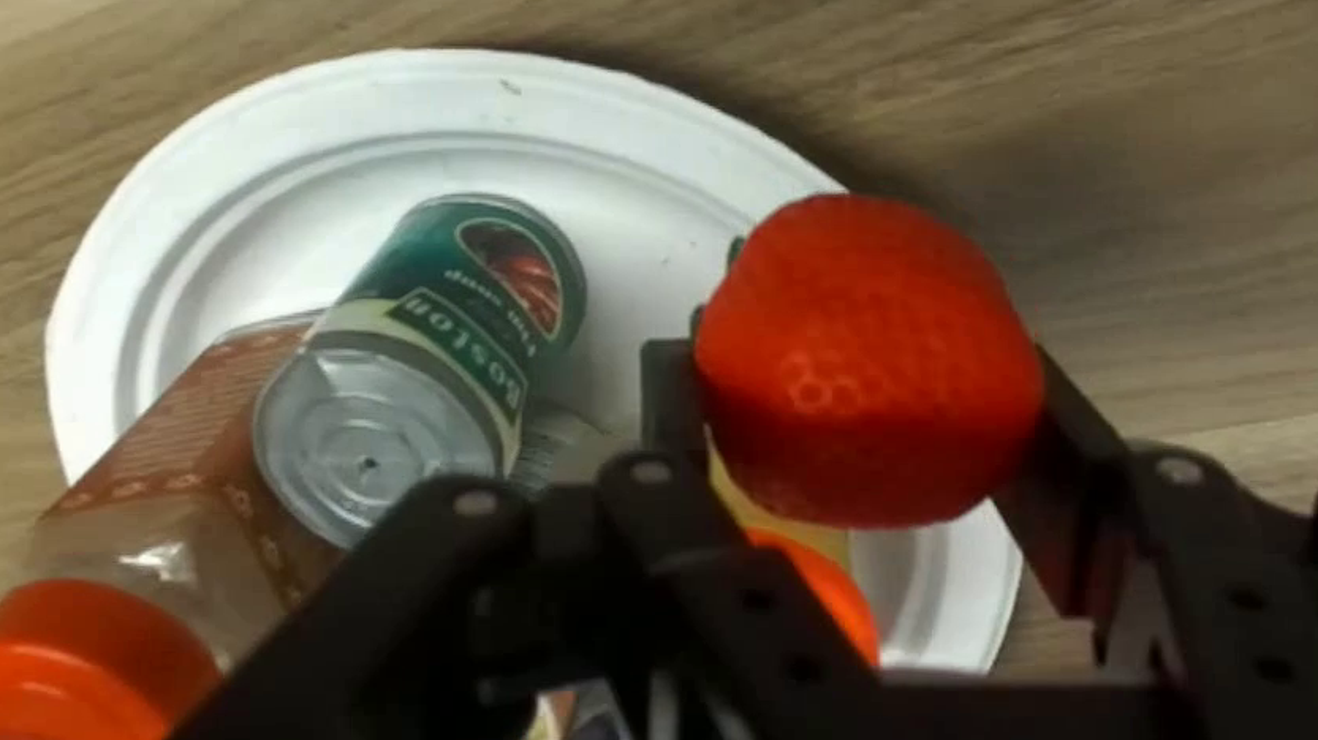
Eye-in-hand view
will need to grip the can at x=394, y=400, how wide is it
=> About 0.040 m across.
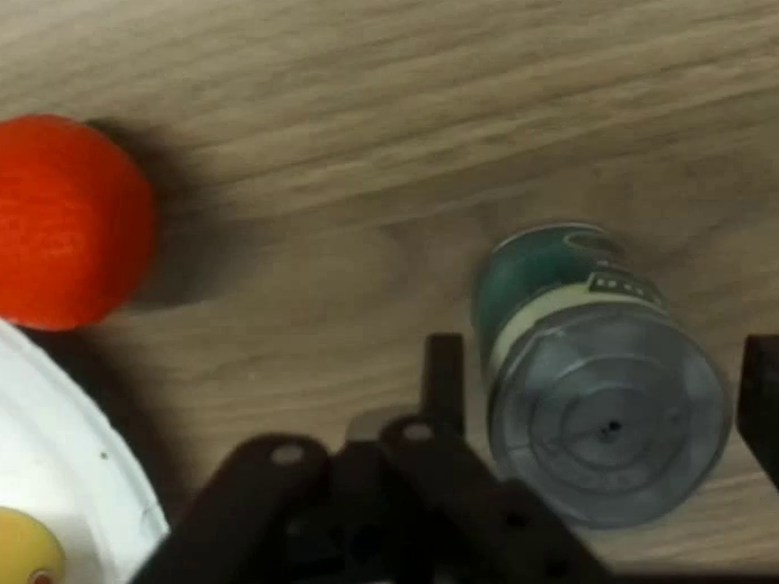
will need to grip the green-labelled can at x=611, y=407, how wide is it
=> About 0.040 m across.
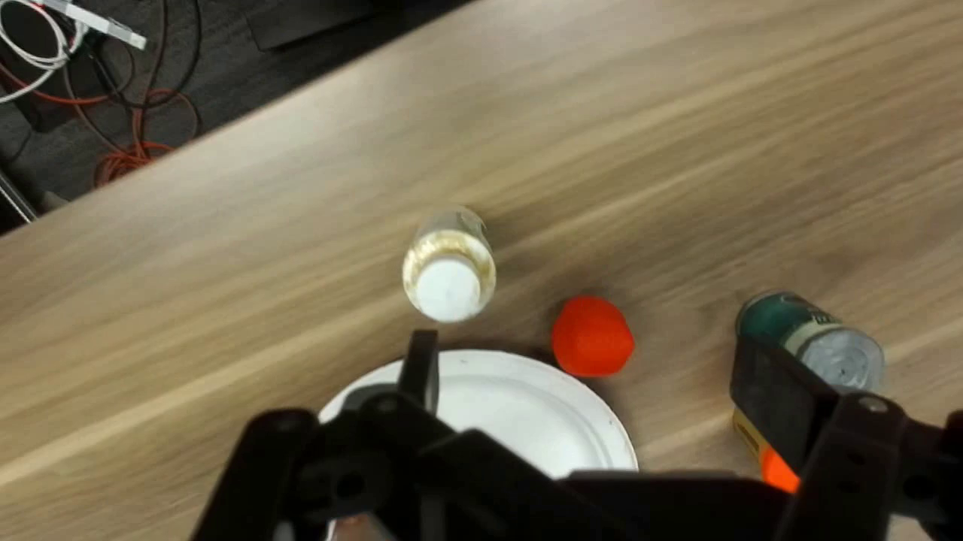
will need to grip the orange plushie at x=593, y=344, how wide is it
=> About 0.042 m across.
